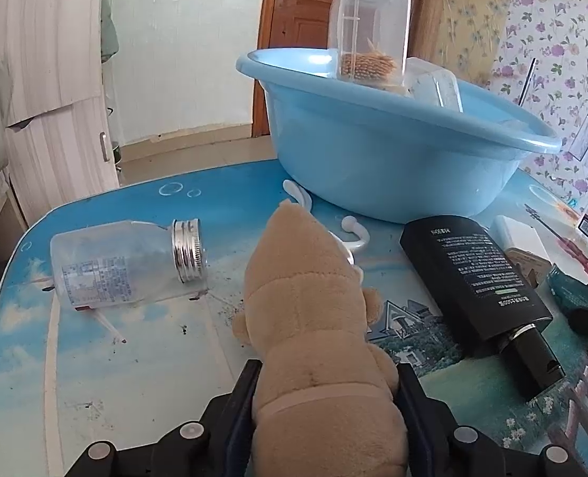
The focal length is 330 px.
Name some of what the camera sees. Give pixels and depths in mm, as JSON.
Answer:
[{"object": "tan plush toy", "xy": [320, 340], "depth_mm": 91}, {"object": "smaller frosted plastic box", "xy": [434, 86], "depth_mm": 162}]

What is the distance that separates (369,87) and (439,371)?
0.433 feet

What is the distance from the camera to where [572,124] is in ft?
3.08

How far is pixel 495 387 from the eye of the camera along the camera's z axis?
118 mm

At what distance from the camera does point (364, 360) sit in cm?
8.5

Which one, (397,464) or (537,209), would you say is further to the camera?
(537,209)

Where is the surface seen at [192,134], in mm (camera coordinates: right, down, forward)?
(-510, -525, 1510)

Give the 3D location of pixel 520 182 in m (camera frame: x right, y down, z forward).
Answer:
(0.278, -0.082, 0.332)

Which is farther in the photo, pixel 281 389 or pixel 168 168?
pixel 168 168

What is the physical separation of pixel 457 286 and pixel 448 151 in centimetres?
6.9

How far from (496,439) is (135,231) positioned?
18.7 cm

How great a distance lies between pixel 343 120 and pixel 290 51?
160 millimetres

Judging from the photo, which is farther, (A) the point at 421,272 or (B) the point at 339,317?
(A) the point at 421,272

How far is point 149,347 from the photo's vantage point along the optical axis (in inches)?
5.10

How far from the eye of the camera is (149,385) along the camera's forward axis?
0.378ft

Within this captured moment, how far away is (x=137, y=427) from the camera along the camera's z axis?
100 mm

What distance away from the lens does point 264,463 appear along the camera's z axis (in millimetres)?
67

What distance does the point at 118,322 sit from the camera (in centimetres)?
13.9
